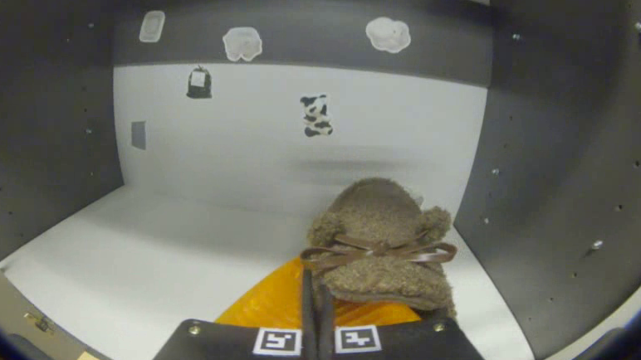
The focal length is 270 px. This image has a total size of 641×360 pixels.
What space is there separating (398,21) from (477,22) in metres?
0.098

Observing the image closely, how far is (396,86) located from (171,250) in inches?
11.80

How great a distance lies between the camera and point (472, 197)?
28.3 cm

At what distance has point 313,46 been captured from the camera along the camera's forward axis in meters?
0.233

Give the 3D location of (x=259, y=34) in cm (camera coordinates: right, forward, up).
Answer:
(-6.3, 22.8, 16.7)

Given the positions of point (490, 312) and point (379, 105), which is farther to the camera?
point (379, 105)

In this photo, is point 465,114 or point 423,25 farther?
point 465,114

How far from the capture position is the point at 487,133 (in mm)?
252

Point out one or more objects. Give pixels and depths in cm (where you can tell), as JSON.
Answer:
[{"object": "white shelf", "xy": [155, 255], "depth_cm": 21.9}, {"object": "fuzzy brown shoe", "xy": [384, 238]}]

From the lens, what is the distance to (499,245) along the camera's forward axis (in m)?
0.217

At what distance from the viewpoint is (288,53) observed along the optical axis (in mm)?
237

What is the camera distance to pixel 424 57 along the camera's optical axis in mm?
232

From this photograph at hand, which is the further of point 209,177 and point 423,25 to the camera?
point 209,177

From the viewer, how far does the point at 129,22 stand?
0.704 ft

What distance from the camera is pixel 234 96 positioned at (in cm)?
26.0

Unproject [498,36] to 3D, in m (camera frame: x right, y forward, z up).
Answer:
(0.198, 0.199, 0.167)

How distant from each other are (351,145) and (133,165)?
0.298m

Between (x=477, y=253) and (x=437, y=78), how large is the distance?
0.225m
